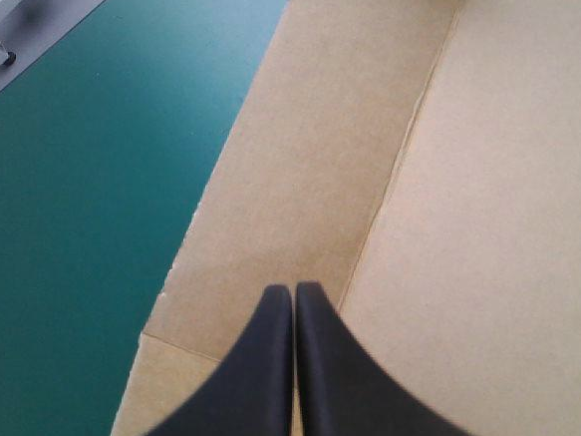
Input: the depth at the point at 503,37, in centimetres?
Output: That's 29.5 centimetres.
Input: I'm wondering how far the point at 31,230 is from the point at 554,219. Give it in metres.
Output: Looks like 0.365 metres.
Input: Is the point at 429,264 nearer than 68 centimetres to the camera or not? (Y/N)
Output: Y
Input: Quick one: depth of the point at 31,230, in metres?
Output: Around 0.391 metres.
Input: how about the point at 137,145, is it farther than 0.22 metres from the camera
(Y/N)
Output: Y
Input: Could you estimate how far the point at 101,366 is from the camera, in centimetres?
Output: Around 33.8 centimetres.
